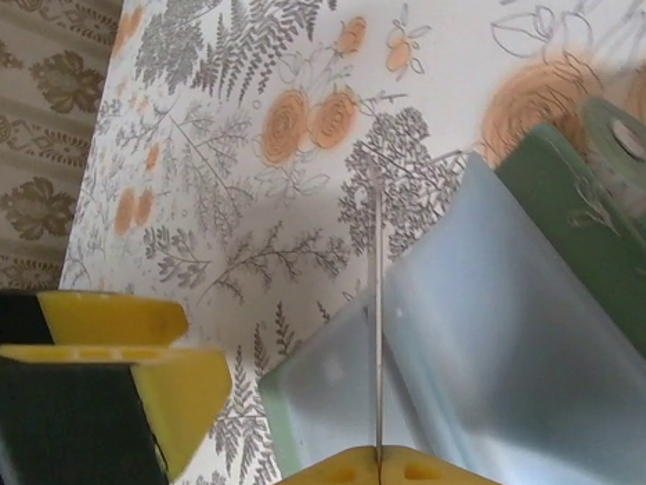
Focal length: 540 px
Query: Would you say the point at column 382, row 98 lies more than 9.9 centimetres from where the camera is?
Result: Yes.
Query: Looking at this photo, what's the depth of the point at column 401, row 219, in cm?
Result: About 20.2 centimetres from the camera.
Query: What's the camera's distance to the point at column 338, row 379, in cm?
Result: Estimated at 19.9 centimetres.
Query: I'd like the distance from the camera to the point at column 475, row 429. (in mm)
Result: About 151 millimetres from the camera.
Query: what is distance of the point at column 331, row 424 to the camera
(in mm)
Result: Depth: 197 millimetres.
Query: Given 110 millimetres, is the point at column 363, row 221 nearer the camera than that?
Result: No.
